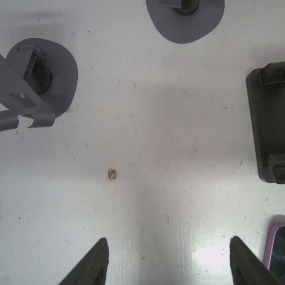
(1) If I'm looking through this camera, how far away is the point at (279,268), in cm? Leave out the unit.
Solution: 14.3
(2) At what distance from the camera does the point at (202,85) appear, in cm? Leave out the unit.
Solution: 17.6
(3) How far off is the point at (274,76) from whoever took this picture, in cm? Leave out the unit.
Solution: 14.8
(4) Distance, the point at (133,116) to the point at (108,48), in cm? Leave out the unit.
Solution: 7.8
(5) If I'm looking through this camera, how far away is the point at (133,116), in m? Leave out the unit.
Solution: 0.184
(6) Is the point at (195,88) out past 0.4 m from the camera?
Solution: No.
